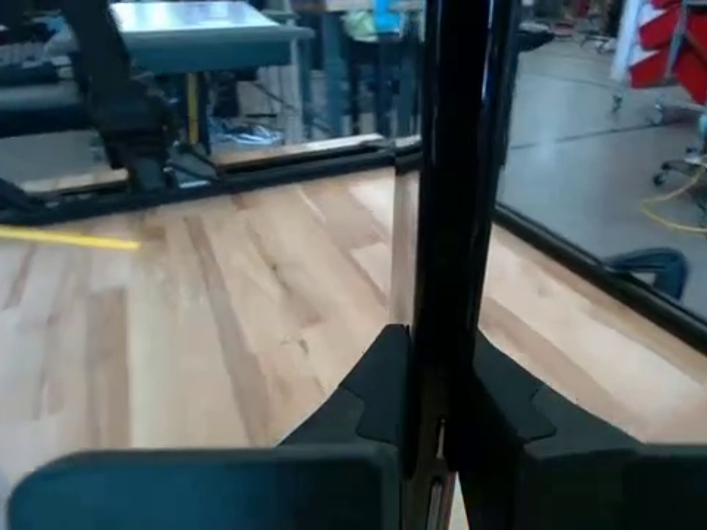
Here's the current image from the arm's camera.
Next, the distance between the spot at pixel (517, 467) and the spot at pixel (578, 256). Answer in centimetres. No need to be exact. Close to 46 cm.
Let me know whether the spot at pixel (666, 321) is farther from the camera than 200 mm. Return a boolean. true
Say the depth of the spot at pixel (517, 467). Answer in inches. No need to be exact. The spot at pixel (517, 467) sits about 2 in away.
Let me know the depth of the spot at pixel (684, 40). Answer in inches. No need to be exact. It's about 124 in away.
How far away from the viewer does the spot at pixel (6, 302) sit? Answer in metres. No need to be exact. 0.46 m.
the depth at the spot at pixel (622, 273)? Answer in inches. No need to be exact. 17 in or so.
